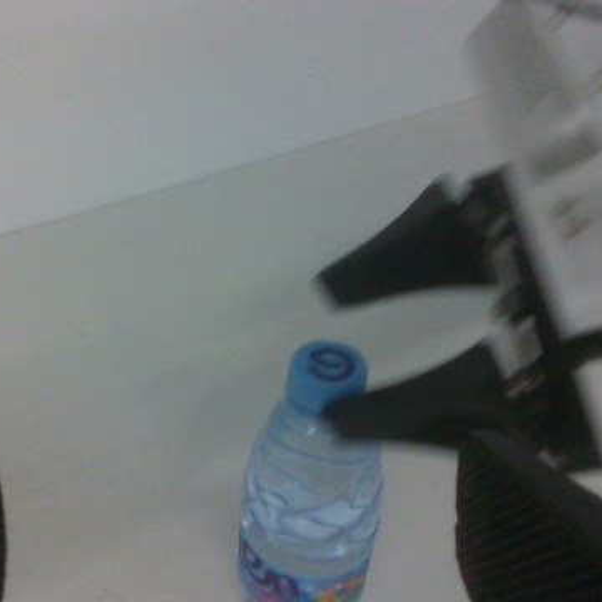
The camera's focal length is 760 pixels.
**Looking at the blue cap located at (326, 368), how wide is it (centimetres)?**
3.3 centimetres.

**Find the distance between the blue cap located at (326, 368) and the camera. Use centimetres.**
30.0 centimetres.

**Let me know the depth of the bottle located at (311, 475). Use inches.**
12.5 inches.

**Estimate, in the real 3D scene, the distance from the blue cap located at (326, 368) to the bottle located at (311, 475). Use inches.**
1.9 inches.

